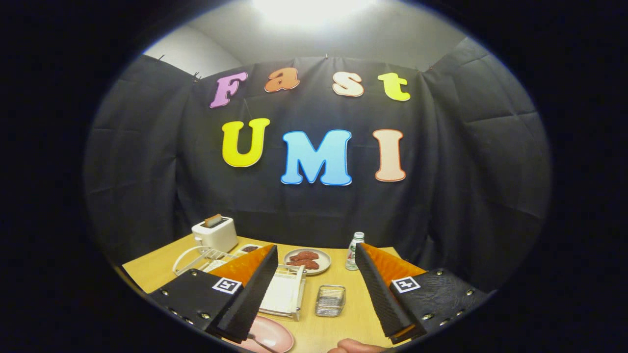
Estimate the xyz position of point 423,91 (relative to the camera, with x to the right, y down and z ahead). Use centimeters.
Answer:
(66.3, -66.4, 68.6)

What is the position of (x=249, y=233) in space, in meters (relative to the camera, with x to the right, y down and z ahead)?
(-0.391, 0.328, 0.816)

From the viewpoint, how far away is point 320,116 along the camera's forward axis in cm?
75.4

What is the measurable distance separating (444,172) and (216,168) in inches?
49.96

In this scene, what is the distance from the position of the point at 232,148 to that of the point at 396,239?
1066 mm

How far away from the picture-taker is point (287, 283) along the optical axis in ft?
1.484

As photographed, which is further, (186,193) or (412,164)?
(186,193)

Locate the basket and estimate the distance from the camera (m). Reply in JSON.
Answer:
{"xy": [330, 300], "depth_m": 0.357}

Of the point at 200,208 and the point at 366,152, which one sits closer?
the point at 366,152

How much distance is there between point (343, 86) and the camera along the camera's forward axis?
0.742 m

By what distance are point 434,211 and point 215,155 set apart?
1.310 metres

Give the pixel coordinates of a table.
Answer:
(152, 274)

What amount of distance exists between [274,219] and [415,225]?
768mm

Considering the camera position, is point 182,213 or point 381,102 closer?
point 381,102

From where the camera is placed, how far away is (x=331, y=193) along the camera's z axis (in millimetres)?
764

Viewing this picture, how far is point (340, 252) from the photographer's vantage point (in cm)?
72.0

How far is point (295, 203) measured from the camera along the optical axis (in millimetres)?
783

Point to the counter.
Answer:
[343, 325]

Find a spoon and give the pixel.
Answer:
(258,340)

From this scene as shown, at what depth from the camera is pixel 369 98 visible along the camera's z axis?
28.68 inches

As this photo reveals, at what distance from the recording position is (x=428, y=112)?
68.4 cm
